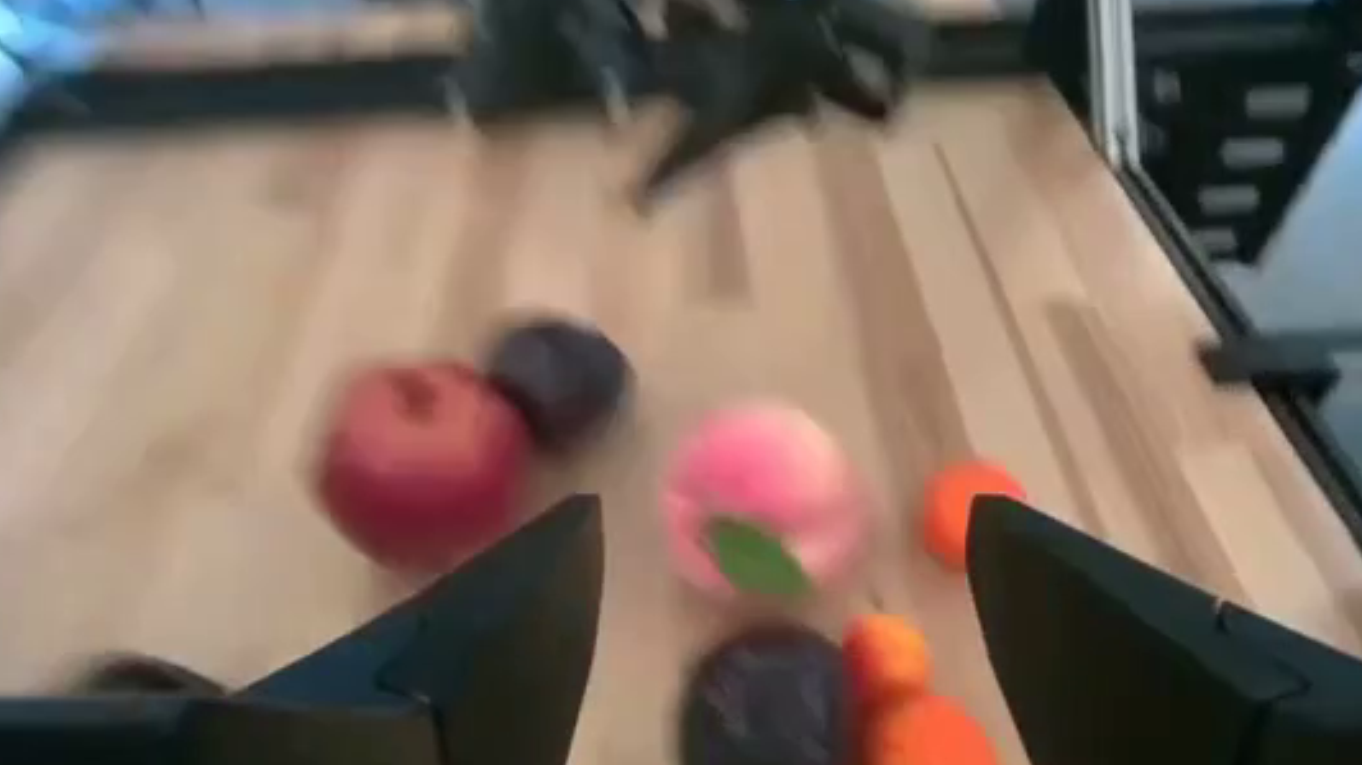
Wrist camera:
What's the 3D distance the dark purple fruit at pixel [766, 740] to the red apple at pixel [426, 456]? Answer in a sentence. That's roughly 150 millimetres.
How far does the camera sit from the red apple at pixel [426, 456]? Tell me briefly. Roughly 291 millimetres from the viewpoint.
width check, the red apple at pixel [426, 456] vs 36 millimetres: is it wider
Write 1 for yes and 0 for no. 1
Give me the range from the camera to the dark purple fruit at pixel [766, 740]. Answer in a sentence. It's about 243 millimetres away.
